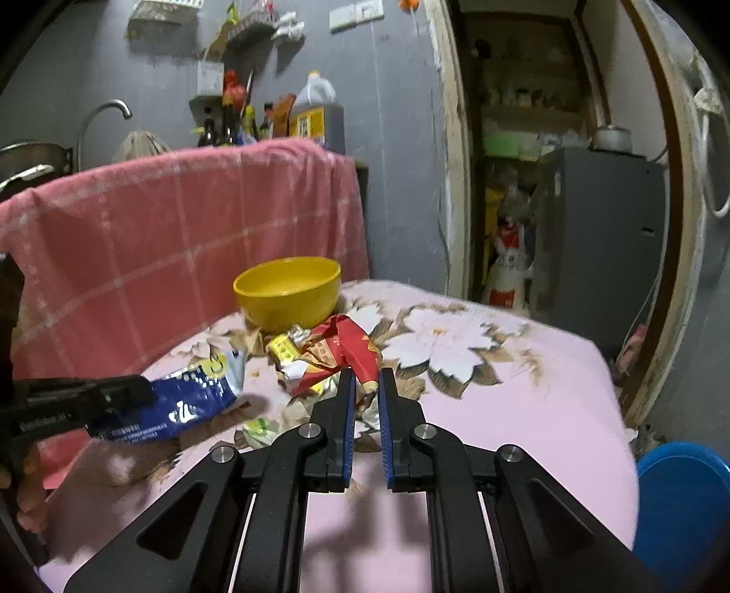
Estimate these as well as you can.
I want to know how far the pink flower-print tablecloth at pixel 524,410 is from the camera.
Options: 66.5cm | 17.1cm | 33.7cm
17.1cm
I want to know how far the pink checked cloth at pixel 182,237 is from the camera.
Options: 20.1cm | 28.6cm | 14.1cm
28.6cm
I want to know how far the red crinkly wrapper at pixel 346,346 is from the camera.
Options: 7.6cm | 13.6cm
13.6cm
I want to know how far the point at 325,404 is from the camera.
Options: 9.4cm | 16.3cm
9.4cm
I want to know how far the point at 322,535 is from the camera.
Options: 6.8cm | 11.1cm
11.1cm
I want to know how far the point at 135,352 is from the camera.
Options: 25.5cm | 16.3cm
25.5cm
